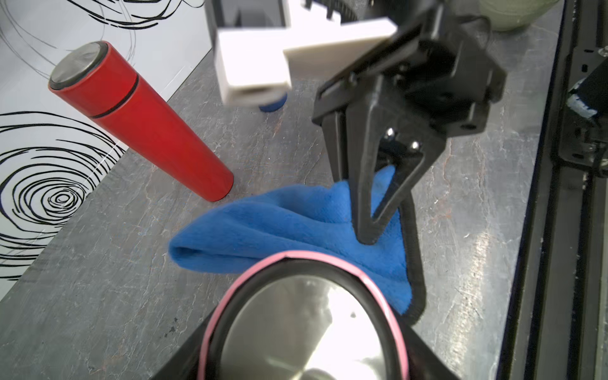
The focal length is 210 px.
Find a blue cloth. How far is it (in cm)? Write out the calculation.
Position in the image: (298, 217)
Edge pixels: (207, 212), (405, 253)
Span in the image = √((405 - 207)² + (253 - 212)²) = 202 px
Real span ≈ 12.3 cm
Depth = focal length · real span / span in the image = 210 · 12.3 / 202 = 12.8 cm
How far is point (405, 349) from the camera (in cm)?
6.8
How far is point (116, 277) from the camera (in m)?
0.35
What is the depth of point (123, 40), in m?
0.45
